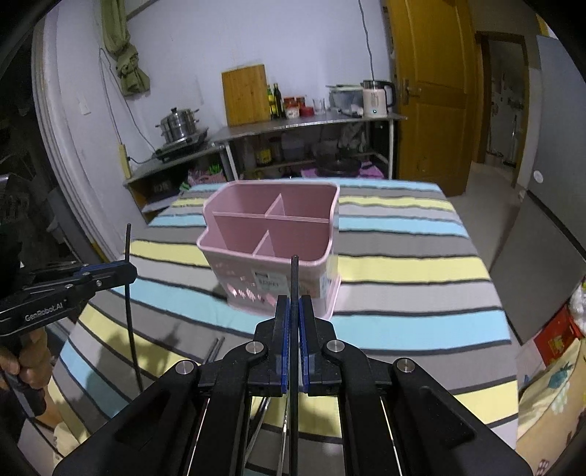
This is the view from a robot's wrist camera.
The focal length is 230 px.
From where this photo was taken, how far away is the spot at pixel 425,125? Use a full sentence.

From where the picture was taken, the spot at pixel 425,125 is about 1.22 metres away.

please estimate depth for the spot at pixel 453,196
Use a full sentence.

The z-distance from the camera to the spot at pixel 453,196 is 1.62 metres.

depth from camera for the spot at pixel 341,215
Use a full sentence.

The distance between the camera and the spot at pixel 341,215 comes out to 0.42 metres.

